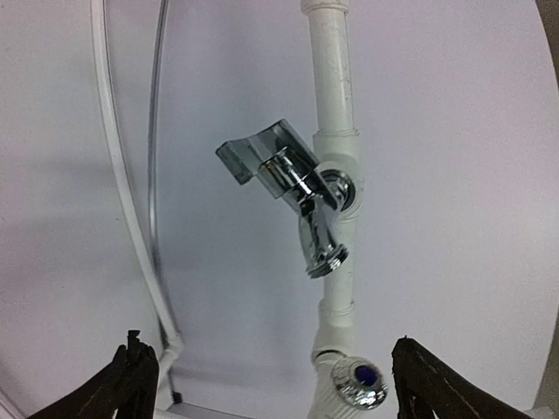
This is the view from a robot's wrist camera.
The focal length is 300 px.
Q: Is the gap between the camera and the spot at [224, 106] smaller than 100 centimetres?
A: Yes.
Q: What's the length of the vector from the spot at [136, 148] to the spot at [380, 333]?
A: 61.1 centimetres.
Q: Is the gap between the camera and the spot at [380, 333] smaller than 100 centimetres?
A: Yes.
Q: Can you tell how far the spot at [157, 50] is from the camera?
A: 59.1 centimetres.
Q: What's the camera depth reading for the spot at [308, 353]?
A: 58.5 centimetres.
